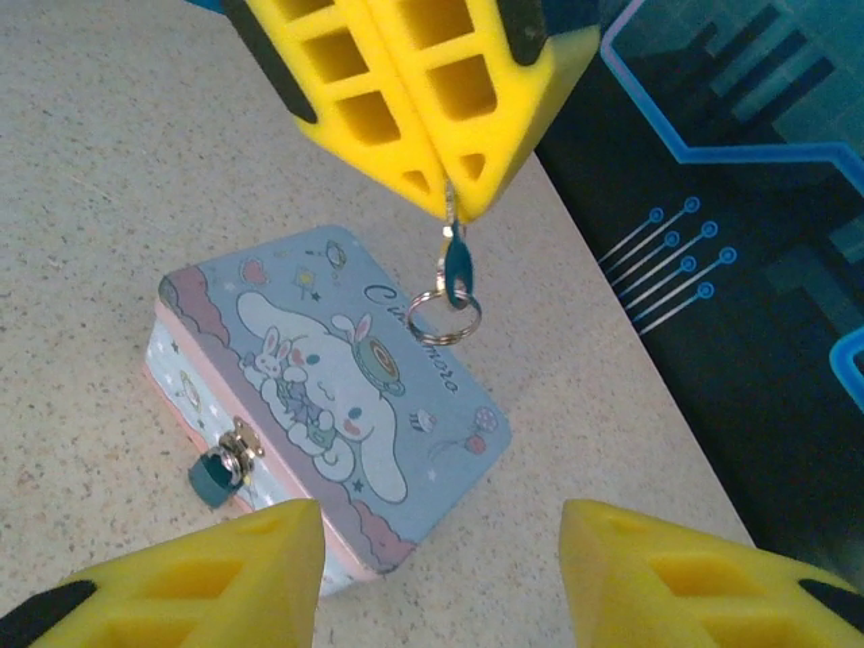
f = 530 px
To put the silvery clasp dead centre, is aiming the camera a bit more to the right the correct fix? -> no
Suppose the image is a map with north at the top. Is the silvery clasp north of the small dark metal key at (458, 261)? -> no
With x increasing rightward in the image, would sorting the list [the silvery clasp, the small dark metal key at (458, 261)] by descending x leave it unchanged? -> no
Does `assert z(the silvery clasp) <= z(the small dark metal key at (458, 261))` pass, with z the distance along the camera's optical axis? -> no
